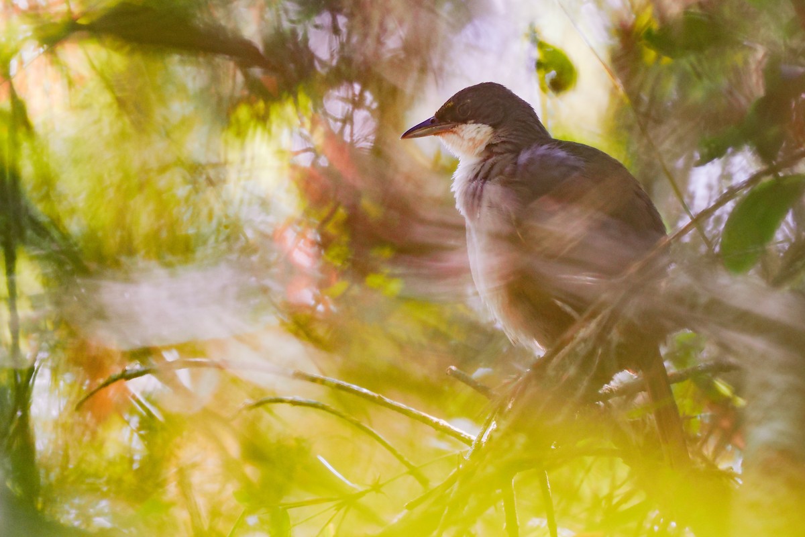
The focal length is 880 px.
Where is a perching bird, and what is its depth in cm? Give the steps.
Pixel: (550, 227)
Endpoints: (459, 92), (685, 459)
Apparent size = sqrt((685 - 459)^2 + (459 - 92)^2) = 431 px
True size: about 16.5 cm
Distance from the camera = focal length * true size / apparent size = 880 * 16.5 / 431 = 33.7 cm
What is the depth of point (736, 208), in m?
0.239
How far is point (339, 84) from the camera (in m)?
0.369
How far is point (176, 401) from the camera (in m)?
0.343
